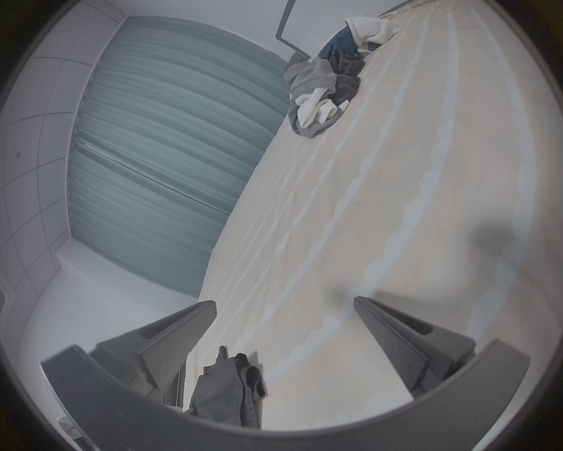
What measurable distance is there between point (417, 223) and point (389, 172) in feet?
0.205

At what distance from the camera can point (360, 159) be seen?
0.167 metres

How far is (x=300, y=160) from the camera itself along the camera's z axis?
13.53 inches

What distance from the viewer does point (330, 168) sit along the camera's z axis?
219 mm

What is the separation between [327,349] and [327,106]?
0.379 meters

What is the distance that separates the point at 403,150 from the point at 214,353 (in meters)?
0.560

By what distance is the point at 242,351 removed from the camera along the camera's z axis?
8.30 inches

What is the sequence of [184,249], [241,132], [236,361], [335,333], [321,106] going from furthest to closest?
1. [184,249]
2. [241,132]
3. [321,106]
4. [236,361]
5. [335,333]

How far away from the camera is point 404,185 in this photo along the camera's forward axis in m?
0.106

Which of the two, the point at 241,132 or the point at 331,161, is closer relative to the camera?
the point at 331,161

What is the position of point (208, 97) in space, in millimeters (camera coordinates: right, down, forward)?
(-676, -1177, 1058)

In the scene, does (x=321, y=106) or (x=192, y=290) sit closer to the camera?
(x=321, y=106)

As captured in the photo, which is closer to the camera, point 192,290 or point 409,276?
point 409,276

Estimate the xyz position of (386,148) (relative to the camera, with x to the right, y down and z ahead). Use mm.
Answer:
(115, -85, 136)

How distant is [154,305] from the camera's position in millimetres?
1614

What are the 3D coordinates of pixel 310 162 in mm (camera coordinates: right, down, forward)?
(58, -127, 291)

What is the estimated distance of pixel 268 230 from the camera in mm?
336

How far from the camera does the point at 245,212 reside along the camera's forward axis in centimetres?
68.5

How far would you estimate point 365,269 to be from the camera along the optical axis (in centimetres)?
11.2

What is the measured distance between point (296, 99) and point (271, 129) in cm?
123.4

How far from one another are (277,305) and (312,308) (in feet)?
0.225

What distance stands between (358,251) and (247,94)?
1638 millimetres

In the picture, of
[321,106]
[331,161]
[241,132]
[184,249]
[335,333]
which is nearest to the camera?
[335,333]
